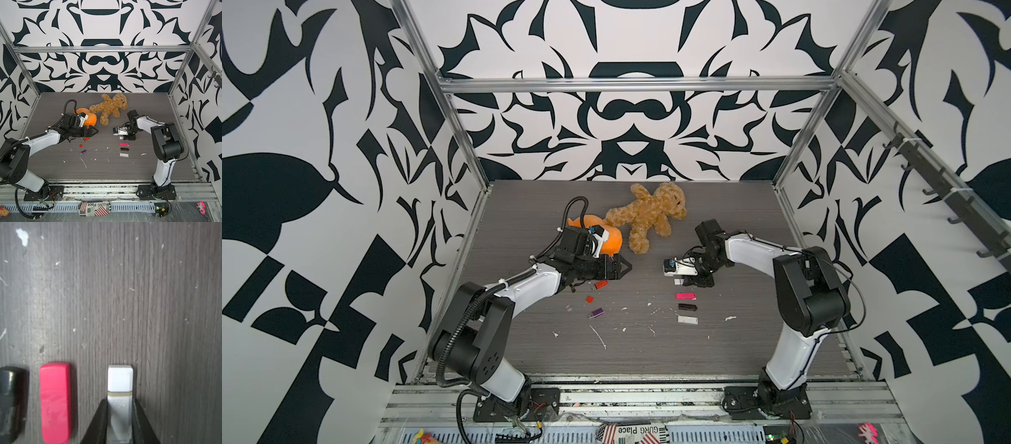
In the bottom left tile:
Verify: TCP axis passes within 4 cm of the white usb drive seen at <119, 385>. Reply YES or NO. YES
